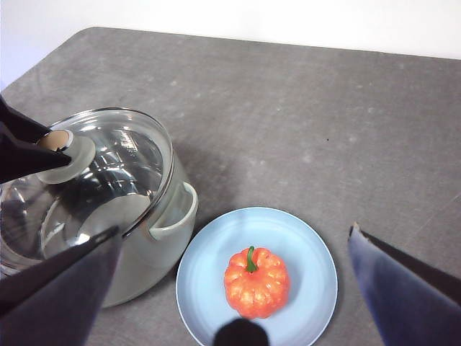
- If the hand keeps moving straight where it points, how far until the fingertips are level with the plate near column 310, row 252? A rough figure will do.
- The axial distance from the jaws to the plate is 0.25 meters.
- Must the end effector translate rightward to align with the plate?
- yep
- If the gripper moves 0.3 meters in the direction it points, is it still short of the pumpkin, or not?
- nope
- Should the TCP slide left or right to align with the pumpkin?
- In the photo, the pumpkin is found to the right of the gripper.
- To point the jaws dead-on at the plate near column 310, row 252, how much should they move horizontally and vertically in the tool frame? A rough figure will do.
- To line the gripper up with the plate near column 310, row 252 in its own frame, it should move 0.10 meters to the right and 0.18 meters down.
